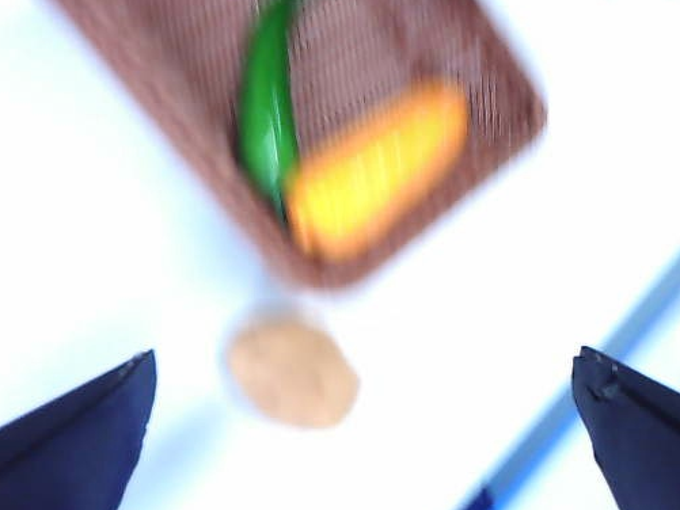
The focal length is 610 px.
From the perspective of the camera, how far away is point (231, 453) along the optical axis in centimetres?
38.2

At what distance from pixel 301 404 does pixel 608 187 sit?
1.092 feet

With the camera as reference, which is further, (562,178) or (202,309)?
(562,178)

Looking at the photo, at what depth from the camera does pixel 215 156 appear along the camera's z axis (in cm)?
33.1

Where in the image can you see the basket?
(128, 15)

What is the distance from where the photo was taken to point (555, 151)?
0.534m

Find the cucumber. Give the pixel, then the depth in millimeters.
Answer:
(270, 95), 364 millimeters

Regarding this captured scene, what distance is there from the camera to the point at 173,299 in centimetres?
40.2

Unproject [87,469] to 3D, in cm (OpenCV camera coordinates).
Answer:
(-3.6, 3.0, 9.0)

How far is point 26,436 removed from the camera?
3.41 inches

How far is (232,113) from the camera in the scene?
38.2 cm

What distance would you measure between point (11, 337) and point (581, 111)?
1.600 feet

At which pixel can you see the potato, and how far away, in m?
(293, 375), 0.392 m

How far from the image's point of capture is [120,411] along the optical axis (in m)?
0.102

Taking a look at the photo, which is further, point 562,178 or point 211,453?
point 562,178

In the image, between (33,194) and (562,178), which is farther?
(562,178)

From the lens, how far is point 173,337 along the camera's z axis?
39.4cm

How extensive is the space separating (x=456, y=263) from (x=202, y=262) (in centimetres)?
18.9

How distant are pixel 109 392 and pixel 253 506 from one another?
0.988 ft

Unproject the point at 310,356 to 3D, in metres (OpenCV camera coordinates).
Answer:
(-0.019, 0.065, 0.397)

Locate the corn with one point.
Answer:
(379, 170)
